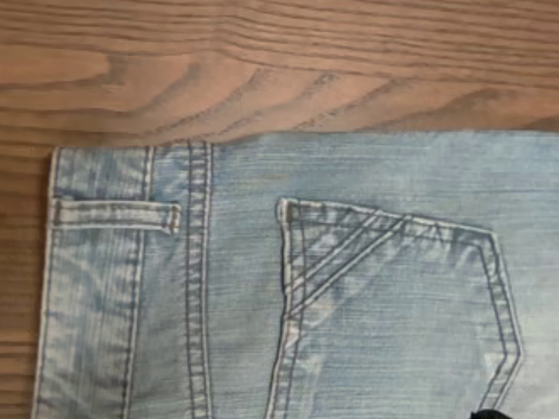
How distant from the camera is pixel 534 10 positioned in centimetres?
29.0

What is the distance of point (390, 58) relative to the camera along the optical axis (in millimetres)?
270

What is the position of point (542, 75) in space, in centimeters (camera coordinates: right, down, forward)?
(12.8, -6.6, 29.1)

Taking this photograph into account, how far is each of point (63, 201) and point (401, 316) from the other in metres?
0.167

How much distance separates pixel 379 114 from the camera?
0.268 m

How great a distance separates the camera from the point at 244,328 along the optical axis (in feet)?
0.822

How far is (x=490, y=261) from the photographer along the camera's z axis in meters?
0.284

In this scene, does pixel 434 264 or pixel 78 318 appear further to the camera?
pixel 434 264

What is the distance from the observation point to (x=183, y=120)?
0.244 m

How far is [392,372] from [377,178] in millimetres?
94

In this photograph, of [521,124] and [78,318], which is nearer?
[78,318]

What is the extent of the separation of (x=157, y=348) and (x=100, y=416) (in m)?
0.040

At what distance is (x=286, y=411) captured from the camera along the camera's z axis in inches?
10.07

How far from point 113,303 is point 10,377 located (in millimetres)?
55

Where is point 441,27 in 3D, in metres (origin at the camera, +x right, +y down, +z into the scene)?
(0.076, -0.086, 0.277)

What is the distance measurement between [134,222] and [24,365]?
79mm

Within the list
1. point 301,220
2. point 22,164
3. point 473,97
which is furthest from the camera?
point 473,97

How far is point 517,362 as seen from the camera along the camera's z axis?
0.944ft

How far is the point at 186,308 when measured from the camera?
0.244 meters

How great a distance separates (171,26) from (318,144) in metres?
0.085

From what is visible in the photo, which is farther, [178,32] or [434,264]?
[434,264]

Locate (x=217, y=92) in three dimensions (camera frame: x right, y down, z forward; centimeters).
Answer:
(-2.9, -5.3, 24.8)

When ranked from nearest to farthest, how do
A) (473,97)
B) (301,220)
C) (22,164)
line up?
(22,164), (301,220), (473,97)
